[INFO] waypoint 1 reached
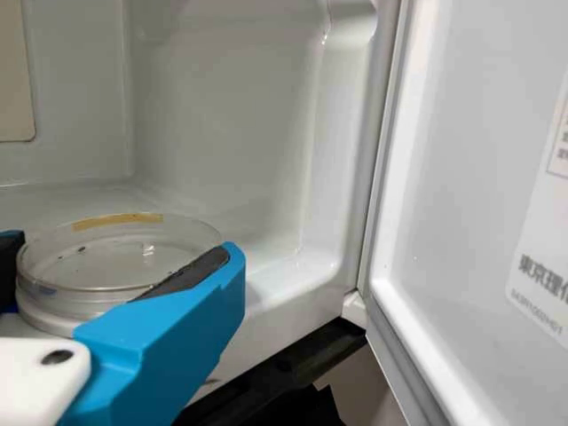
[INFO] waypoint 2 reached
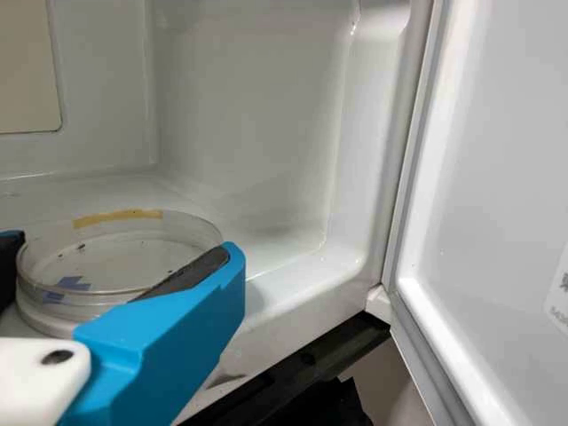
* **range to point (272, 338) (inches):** 5.8
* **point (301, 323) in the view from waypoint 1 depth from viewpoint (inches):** 6.2
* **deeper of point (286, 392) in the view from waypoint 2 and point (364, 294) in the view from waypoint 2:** point (364, 294) in the view from waypoint 2
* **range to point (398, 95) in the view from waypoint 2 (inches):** 5.9
